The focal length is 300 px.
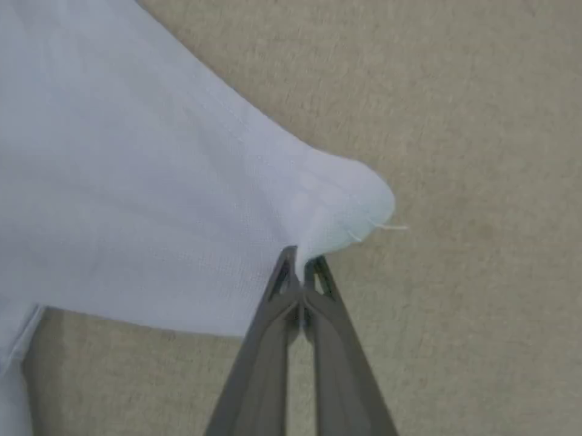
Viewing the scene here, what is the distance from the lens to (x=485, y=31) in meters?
0.189

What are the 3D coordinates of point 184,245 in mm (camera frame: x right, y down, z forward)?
(-51, 13, 147)

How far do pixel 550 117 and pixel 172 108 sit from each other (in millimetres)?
236

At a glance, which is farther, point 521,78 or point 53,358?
point 521,78

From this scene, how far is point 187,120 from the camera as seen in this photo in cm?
14.8

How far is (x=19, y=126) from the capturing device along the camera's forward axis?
14.2 centimetres

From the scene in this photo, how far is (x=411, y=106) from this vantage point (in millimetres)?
172

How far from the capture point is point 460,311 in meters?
0.166

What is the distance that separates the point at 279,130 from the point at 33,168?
0.118 meters

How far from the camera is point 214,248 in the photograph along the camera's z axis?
0.149m

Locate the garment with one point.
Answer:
(339,205)

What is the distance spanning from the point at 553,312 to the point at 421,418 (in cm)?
10.6

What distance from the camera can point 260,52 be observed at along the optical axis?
16.3cm

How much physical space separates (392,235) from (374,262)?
0.018 metres

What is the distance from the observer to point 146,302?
146 mm

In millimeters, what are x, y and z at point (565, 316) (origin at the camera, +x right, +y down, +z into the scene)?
(173, 62, 177)

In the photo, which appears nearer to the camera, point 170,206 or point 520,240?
point 170,206
